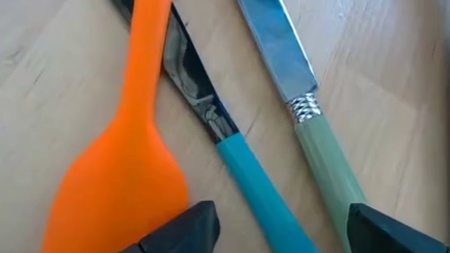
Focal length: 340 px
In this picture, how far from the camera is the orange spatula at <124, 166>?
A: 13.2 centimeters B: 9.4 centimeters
B

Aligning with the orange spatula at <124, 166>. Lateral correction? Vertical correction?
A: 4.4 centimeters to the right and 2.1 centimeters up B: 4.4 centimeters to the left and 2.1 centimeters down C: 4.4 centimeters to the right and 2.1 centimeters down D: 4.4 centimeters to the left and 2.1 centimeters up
D

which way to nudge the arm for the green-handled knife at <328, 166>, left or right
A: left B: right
B

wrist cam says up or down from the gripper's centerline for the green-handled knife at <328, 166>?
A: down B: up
B

